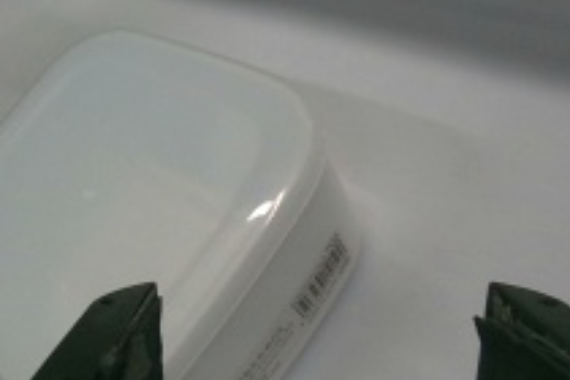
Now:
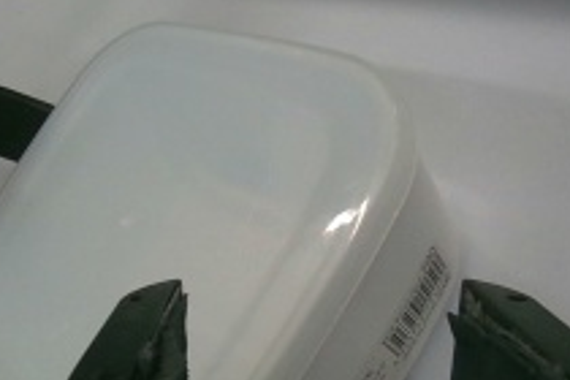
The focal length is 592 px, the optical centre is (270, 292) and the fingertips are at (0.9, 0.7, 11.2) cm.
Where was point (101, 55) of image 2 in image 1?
[69, 52]
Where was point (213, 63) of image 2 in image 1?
[166, 71]
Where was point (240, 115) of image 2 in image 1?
[186, 118]
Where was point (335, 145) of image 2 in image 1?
[261, 150]
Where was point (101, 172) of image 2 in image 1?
[66, 154]
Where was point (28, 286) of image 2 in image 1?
out of view
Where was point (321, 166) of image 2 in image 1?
[249, 164]
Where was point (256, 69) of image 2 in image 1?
[202, 81]
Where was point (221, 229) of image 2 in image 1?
[165, 210]
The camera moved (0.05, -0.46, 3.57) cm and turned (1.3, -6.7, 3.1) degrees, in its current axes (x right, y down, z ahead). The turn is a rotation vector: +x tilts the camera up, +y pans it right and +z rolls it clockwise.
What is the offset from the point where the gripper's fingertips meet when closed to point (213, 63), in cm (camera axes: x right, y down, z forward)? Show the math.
Match in image 1: (166, 71)
Lens distortion: small
With the camera's turn undone = (166, 71) rotated by (-1.3, 6.7, -3.1) degrees = (226, 93)
Disparity in y = 93 − 63 = 30 px
Pixels from centre = 93 − 292 = -199 px
Depth = (focal length × move down − pixels from centre × move ahead) / disparity = (592 × (-0.46) − (-199) × 3.57) / 30 = (-272.32 − (-710.43)) / 30 = 438.11 / 30 = 14.6 cm
Right of the camera = (x − centre x) × depth / focal length = (213 − 270) × 14.6 / 592 = -1.4 cm
Down from the camera = (y − centre y) × depth / focal length = (63 − 292) × 14.6 / 592 = -5.6 cm
Offset = (right, down, depth) − fingertips = (-1.4, -5.6, 14.6) − (0.9, 0.7, 11.2) = (-2.3, -6.3, 3.4) cm
Would closing now pinch that exact spot? no
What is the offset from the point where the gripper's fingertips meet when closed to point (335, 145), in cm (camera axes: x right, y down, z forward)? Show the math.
Match in image 1: (261, 150)
Lens distortion: small
With the camera's turn undone = (261, 150) rotated by (-1.3, 6.7, -3.1) degrees = (323, 162)
Disparity in y = 162 − 145 = 17 px
Pixels from centre = 162 − 292 = -130 px
Depth = (focal length × move down − pixels from centre × move ahead) / disparity = (592 × (-0.46) − (-130) × 3.57) / 17 = (-272.32 − (-464.1)) / 17 = 191.78 / 17 = 11.3 cm
Right of the camera = (x − centre x) × depth / focal length = (335 − 270) × 11.3 / 592 = 1.2 cm
Down from the camera = (y − centre y) × depth / focal length = (145 − 292) × 11.3 / 592 = -2.8 cm
Offset = (right, down, depth) − fingertips = (1.2, -2.8, 11.3) − (0.9, 0.7, 11.2) = (0.3, -3.5, 0.1) cm
Would closing now pinch that exact spot? no
